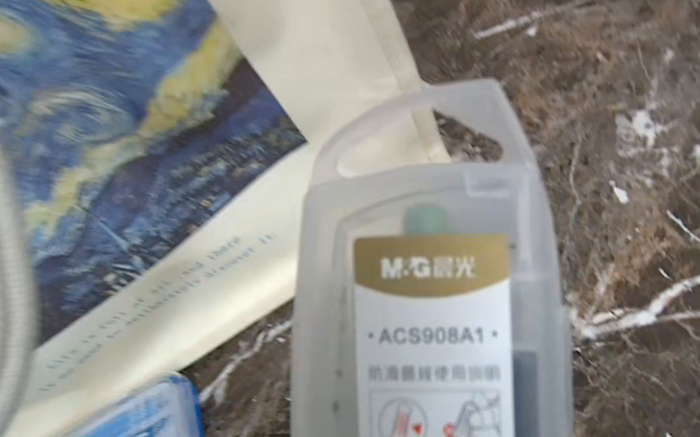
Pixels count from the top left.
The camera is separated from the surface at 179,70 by 0.22 m.
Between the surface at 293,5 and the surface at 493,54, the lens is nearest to the surface at 293,5.
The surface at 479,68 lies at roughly 0.37 m from the camera.
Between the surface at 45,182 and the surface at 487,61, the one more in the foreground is the surface at 45,182.
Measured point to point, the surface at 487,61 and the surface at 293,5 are 0.19 m apart.
